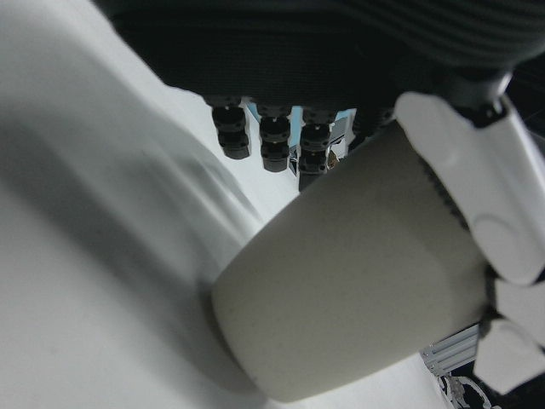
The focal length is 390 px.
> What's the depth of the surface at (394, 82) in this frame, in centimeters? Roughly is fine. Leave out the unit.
8
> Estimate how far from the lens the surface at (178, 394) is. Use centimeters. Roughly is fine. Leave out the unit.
11
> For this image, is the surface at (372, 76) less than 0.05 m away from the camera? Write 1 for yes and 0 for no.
0
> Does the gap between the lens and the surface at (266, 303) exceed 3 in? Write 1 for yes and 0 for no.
1
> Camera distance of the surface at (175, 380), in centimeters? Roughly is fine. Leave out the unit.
11
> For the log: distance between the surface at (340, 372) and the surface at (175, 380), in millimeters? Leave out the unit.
49
